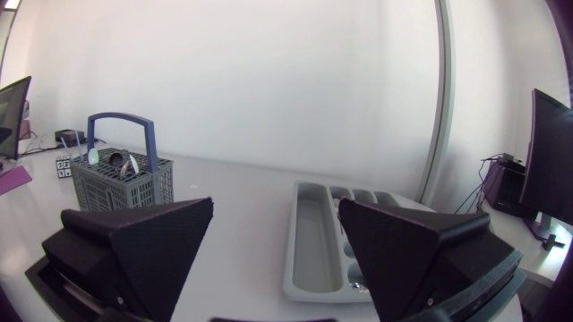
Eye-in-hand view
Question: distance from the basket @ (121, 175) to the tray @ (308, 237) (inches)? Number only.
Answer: 14.6

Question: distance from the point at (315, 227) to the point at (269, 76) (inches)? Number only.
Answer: 22.8

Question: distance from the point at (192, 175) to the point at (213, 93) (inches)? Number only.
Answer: 13.8

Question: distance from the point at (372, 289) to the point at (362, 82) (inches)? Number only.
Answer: 32.2

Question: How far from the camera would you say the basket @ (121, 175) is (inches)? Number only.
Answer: 10.4

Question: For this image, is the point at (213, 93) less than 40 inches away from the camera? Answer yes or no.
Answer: yes

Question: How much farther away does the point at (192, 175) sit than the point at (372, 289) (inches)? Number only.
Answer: 21.9

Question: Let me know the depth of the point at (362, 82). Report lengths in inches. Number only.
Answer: 29.4

